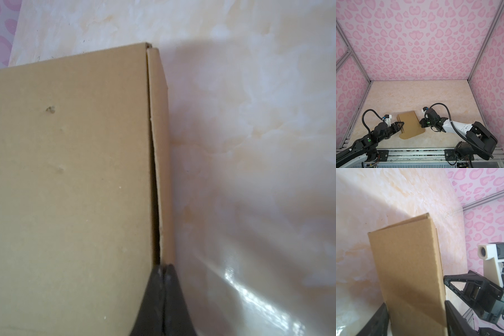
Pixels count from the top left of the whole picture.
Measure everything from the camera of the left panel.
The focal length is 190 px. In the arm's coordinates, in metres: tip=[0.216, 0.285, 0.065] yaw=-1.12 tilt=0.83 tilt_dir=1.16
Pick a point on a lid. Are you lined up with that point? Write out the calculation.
Lid: pixel (48, 174)
Going straight down, the gripper lands at: (204, 249)
Error right in the picture ≈ -0.061 m
Error up in the picture ≈ 0.049 m
Picture right, in the arm's axes = (cos(yaw), sin(yaw)) = (cos(-1.12), sin(-1.12)) = (0.436, -0.900)
Picture up, in the arm's axes = (-sin(yaw), cos(yaw)) = (0.900, 0.436)
Move = error right × picture right + error up × picture up = -0.061 × (0.436, -0.900) + 0.049 × (0.900, 0.436) = (0.018, 0.076) m
Goal = tip + move = (0.216, 0.285) + (0.018, 0.076) = (0.234, 0.361) m
Distance to move = √(0.018² + 0.076²) = 0.078 m
Lined up (within 0.02 m)? 0.078 ≥ 0.02, so no
